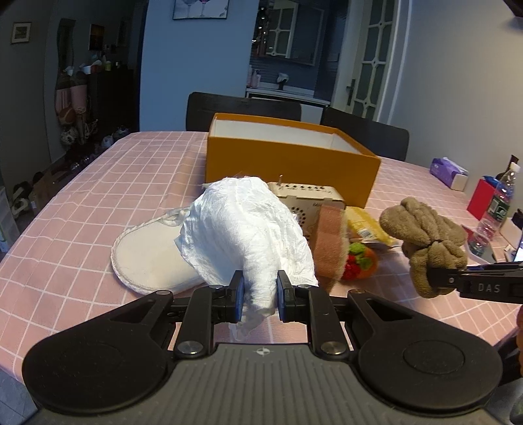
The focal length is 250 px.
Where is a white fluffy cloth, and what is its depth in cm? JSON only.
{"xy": [238, 226], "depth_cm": 15.8}
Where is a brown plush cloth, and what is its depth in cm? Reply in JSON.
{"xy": [433, 239], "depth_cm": 21.6}
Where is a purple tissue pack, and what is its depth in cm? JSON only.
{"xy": [454, 176], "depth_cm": 72.2}
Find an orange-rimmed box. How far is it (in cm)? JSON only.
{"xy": [265, 148], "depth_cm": 34.8}
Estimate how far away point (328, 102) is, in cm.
204.7
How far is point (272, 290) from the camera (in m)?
0.138
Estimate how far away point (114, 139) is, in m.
2.700
